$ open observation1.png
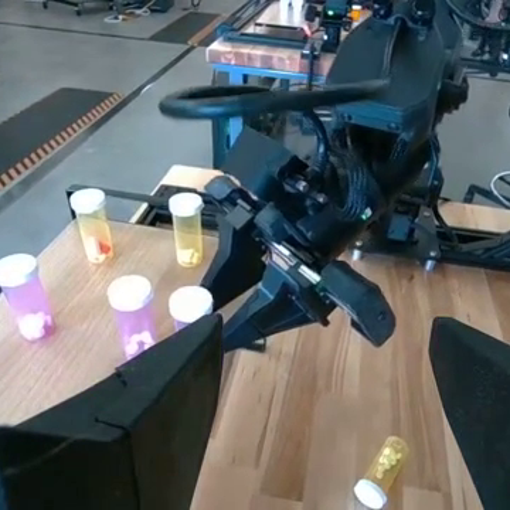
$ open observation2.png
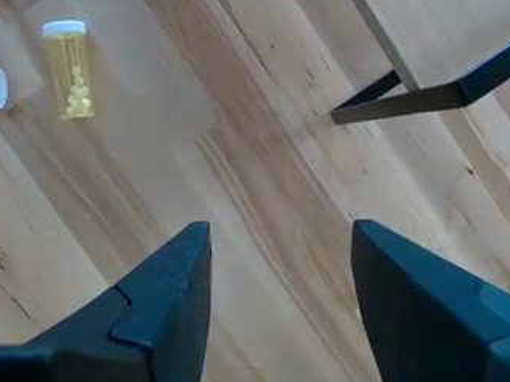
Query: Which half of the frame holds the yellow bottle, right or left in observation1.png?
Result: right
